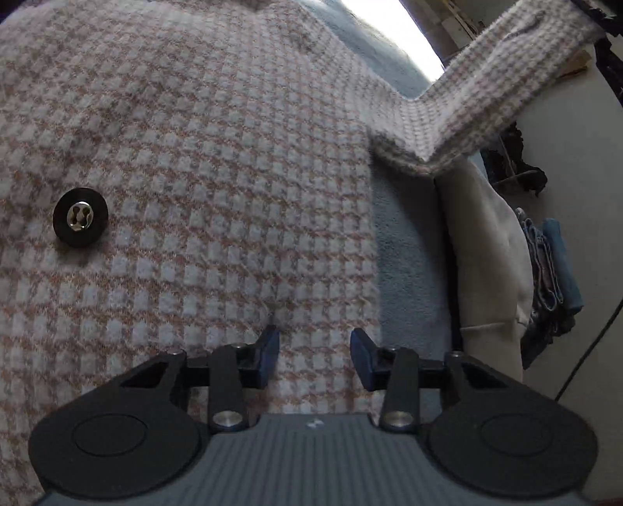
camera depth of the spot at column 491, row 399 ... 6 centimeters
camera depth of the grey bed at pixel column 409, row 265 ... 24 centimeters
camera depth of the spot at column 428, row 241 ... 27 centimeters
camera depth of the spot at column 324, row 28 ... 25 centimeters
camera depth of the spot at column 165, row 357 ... 9 centimeters
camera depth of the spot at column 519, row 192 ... 126 centimeters
